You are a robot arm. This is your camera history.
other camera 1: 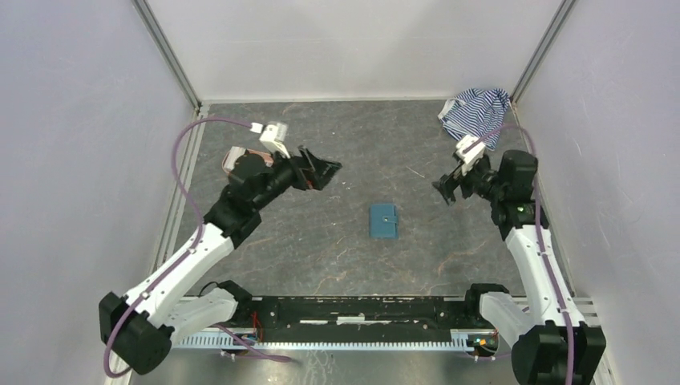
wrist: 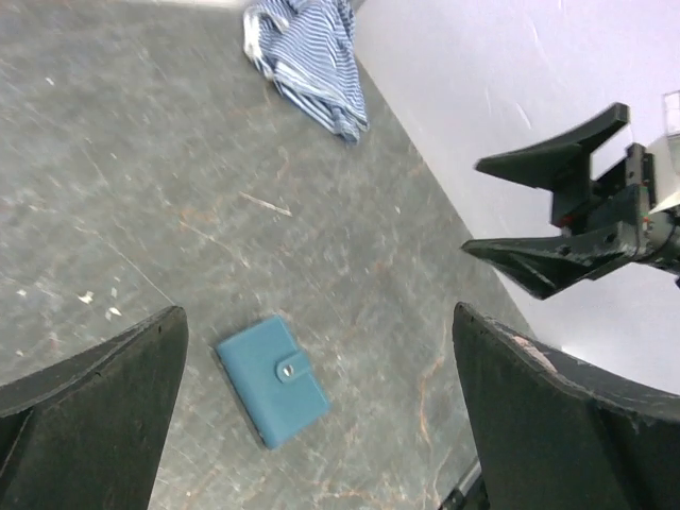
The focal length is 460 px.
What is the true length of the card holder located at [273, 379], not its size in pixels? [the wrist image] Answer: Approximately 10.5 centimetres.
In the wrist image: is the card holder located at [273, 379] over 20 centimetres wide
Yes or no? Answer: no
